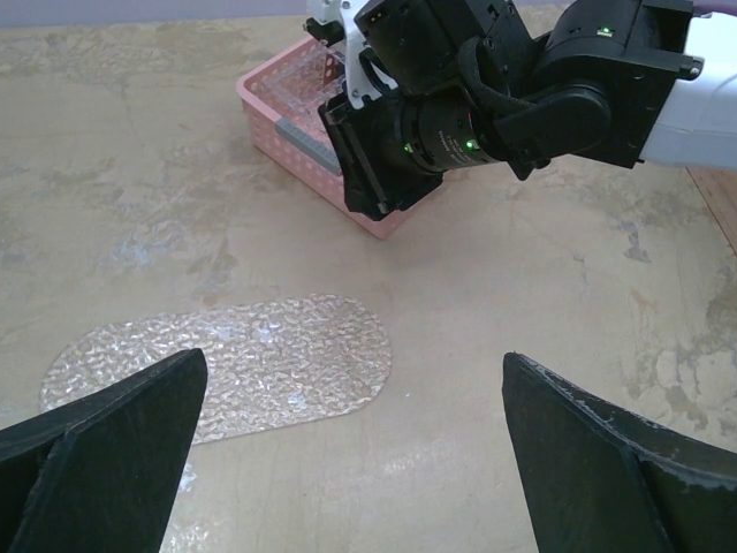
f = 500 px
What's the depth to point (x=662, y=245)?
57.9 cm
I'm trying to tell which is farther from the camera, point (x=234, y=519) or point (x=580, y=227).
Point (x=580, y=227)
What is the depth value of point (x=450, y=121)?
29.6 cm
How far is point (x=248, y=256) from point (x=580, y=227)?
37.8 cm
